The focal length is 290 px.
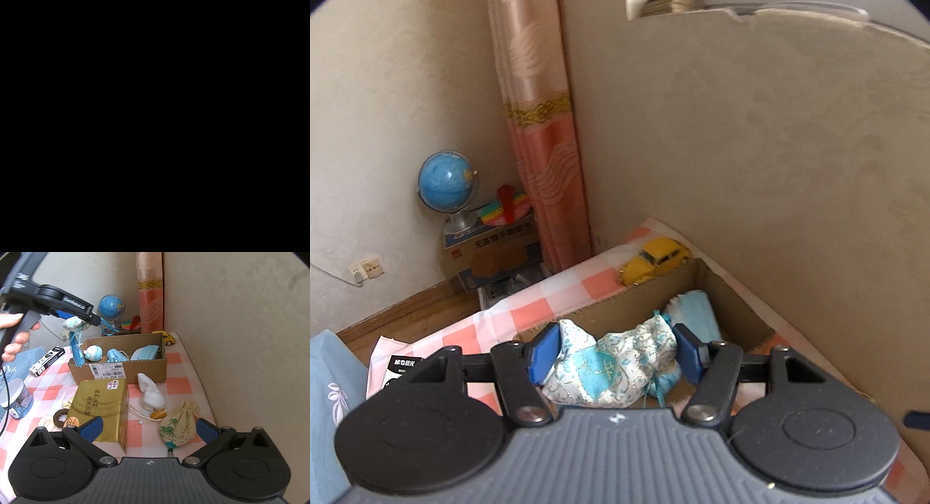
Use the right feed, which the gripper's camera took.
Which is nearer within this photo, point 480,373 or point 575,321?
point 480,373

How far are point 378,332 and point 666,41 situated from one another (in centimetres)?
153.8

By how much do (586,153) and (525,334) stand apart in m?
0.580

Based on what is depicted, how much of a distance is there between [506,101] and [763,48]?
666 mm

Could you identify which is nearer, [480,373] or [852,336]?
[480,373]

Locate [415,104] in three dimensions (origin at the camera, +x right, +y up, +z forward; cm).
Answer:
(-70.1, 54.7, 71.5)

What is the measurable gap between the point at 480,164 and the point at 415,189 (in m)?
0.280

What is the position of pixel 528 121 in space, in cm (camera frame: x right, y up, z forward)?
(-20.9, 33.1, 60.9)

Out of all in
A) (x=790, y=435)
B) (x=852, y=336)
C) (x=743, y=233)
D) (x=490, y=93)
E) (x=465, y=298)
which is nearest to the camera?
(x=790, y=435)

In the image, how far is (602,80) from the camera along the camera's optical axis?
0.509 metres

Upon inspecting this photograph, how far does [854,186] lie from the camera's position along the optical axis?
0.641ft

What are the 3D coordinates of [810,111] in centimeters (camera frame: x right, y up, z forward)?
(18.7, 14.5, 20.4)

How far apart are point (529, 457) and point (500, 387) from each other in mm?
28

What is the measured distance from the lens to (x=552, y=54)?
0.553 metres

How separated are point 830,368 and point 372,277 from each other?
4.838 feet

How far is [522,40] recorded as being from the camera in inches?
18.99

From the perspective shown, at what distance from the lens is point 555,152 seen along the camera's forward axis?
2.307 ft

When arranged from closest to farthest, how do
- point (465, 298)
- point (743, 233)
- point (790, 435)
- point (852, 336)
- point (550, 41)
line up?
point (790, 435) → point (852, 336) → point (743, 233) → point (550, 41) → point (465, 298)

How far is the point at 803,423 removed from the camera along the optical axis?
48 mm

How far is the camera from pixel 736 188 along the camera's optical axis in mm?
342

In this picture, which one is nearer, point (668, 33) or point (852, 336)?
point (852, 336)

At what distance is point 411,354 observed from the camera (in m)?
0.321

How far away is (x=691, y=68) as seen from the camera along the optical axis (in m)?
0.309
